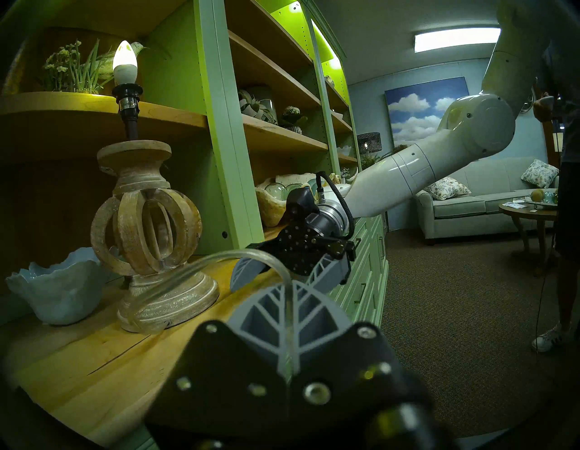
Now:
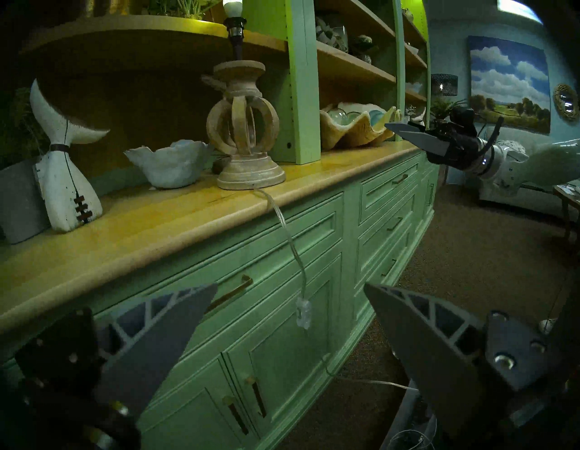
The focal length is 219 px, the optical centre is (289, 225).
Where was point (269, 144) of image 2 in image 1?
[186, 252]
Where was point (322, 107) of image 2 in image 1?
[258, 184]
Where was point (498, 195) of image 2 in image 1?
[443, 231]
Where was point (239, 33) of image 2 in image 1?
[132, 105]
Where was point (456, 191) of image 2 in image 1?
[402, 235]
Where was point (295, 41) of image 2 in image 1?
[216, 115]
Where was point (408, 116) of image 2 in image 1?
[344, 178]
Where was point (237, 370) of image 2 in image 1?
out of view
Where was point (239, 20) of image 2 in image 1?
[131, 88]
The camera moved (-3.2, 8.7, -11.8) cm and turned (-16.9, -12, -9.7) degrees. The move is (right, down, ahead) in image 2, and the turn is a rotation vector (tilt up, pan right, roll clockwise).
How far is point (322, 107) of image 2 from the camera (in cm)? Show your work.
Same point in image 1: (258, 184)
Lens distortion: small
With the camera's turn undone = (258, 184) rotated by (16.9, 12, 9.7) degrees = (317, 110)
Disparity in x = 317 − 322 = -5 px, too small to triangulate
Estimated depth ≈ 105.5 cm
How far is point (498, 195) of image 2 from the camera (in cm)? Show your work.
Same point in image 1: (443, 231)
Lens distortion: too large to triangulate
Estimated depth ≈ 203.7 cm
